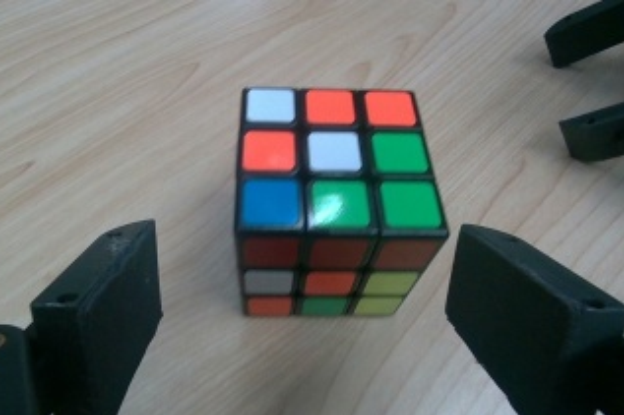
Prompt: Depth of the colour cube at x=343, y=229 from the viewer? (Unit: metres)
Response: 0.110 metres

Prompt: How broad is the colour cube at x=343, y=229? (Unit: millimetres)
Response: 54 millimetres

